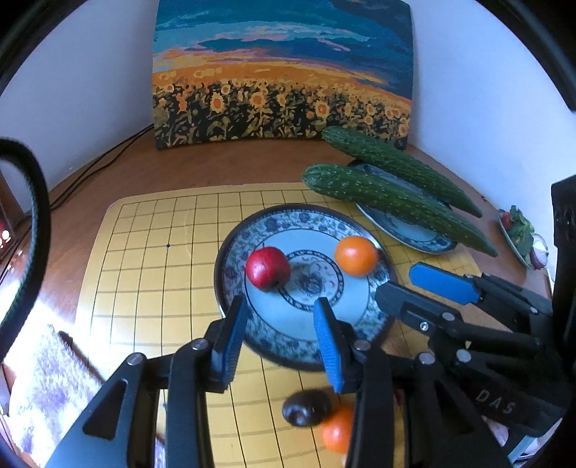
1. what is distance of the spot at pixel 442,124 to the camera
Answer in inches.
Roughly 14.0 in.
2. Say which is more distant from the camera: the dark fruit located at 306,408 or the yellow grid mat located at 151,252.
I think the yellow grid mat.
3. how much further is the brown wooden tabletop located at 223,169 than the orange located at 355,255 from the cam
Answer in inches.
The brown wooden tabletop located at 223,169 sits 4.3 in further back.
4. Find the distance between the brown wooden tabletop located at 223,169 and the dark fruit located at 306,408. Answer in inches.
Just about 10.5 in.
5. How far away from the viewer does the red apple located at 267,267 sit in inches?
I'd say 5.7 in.
6. Length of the straight line joining the yellow grid mat located at 151,252 and the spot at pixel 147,220 in inches?
About 1.7 in apart.
7. Tell me if the spot at pixel 398,160 is farther away than the spot at pixel 462,220. Write 1 for yes and 0 for no.
1
8. Please verify whether the lens is less than 4 in from the spot at pixel 200,277. Write 1 for yes and 0 for no.
0
